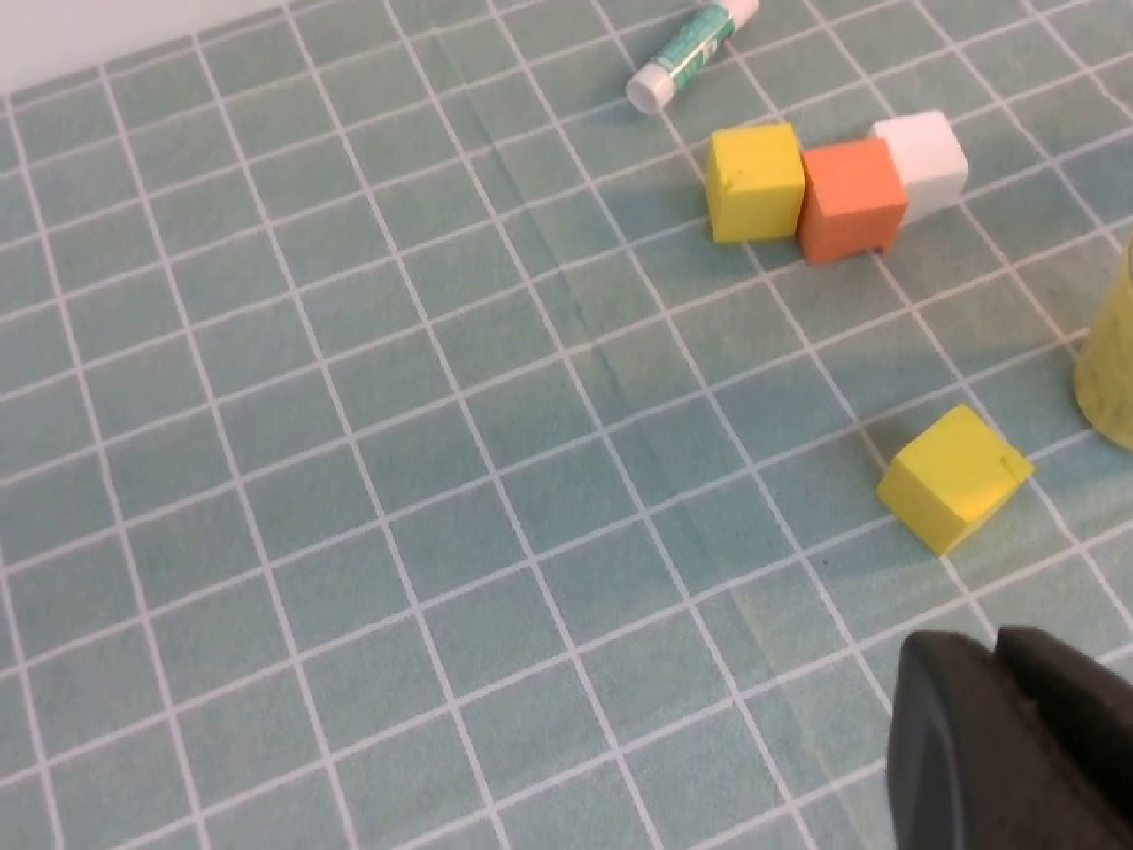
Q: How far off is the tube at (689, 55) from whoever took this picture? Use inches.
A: 19.6 inches
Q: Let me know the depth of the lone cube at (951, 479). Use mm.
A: 381 millimetres
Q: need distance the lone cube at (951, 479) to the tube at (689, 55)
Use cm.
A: 23.7 centimetres
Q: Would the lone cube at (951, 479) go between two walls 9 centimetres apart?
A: yep
